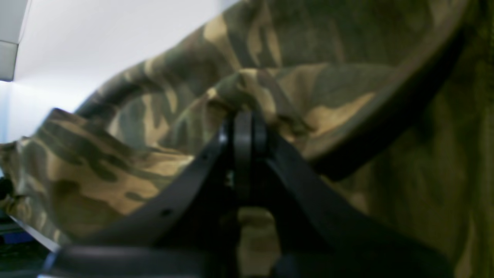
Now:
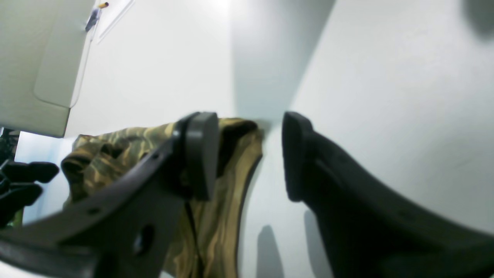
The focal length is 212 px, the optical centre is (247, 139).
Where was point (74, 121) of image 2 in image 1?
[21, 60]
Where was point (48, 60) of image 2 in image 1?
out of view
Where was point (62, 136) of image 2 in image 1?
[12, 79]
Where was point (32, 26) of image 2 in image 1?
out of view
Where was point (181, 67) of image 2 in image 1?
out of view
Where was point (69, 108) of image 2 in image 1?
[17, 44]
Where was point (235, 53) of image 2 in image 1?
out of view
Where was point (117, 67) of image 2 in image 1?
out of view
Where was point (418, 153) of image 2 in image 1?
out of view
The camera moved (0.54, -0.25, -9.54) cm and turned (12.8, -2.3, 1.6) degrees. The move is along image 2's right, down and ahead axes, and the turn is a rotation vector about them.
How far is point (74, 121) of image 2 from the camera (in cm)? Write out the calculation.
In image 1: (21, 60)
Lens distortion: too large to triangulate
Estimated depth ≈ 62.7 cm
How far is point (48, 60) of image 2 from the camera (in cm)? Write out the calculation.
In image 1: out of view, so can't triangulate
Estimated depth ≈ 68.6 cm
